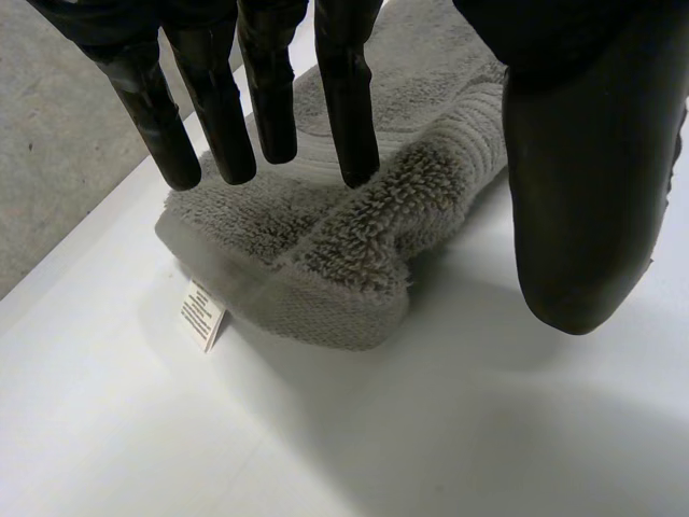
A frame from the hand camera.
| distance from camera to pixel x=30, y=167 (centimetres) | 52 |
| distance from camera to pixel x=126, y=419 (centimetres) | 20 |
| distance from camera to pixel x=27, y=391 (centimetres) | 28 |
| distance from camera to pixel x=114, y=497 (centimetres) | 17 |
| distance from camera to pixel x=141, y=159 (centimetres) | 60 |
